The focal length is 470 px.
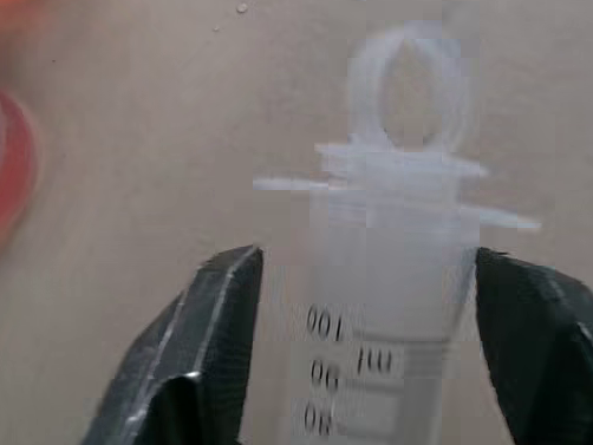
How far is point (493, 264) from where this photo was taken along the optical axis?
97 millimetres

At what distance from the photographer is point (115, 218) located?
0.512 ft

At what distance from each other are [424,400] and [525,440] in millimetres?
25

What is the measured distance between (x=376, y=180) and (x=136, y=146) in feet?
0.328

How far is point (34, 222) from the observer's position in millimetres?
162

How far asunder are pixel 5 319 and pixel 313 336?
113 mm

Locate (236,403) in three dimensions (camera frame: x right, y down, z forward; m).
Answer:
(-0.010, 0.029, 0.075)

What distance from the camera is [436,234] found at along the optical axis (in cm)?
8.5

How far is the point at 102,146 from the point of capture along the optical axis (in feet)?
0.538

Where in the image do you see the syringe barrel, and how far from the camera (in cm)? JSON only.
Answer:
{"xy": [393, 282], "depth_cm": 8.8}

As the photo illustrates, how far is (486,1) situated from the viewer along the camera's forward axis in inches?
5.80

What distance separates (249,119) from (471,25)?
75 mm

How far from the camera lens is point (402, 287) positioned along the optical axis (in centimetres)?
8.8

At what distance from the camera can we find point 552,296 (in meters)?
0.073

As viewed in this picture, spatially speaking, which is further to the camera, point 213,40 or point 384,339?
point 213,40

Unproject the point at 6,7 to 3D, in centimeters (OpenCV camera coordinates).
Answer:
(-11.1, -8.2, 19.1)

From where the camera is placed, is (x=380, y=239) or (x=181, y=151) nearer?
(x=380, y=239)

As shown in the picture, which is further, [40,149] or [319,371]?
[40,149]
